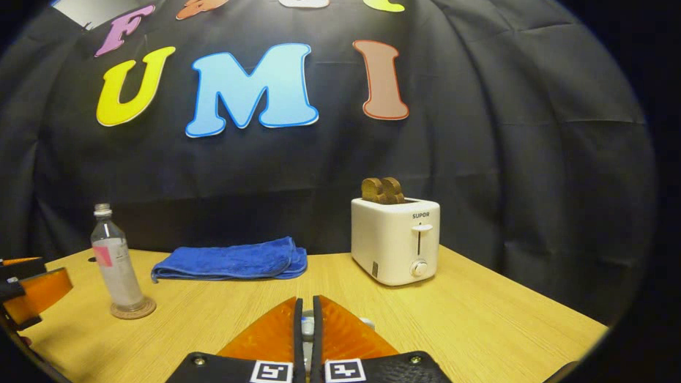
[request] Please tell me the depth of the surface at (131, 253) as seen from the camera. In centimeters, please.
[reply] The camera is 48.0 cm from the surface at (131, 253).
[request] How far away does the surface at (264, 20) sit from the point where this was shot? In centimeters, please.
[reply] Looks like 52.4 cm.
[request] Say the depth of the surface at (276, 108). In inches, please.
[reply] I'd say 21.6 in.
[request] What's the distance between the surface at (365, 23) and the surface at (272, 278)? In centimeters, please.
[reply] ~89.5 cm
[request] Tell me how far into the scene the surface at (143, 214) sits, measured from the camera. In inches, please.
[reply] The surface at (143, 214) sits about 19.8 in away.
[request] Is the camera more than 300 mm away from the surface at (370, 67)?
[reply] Yes
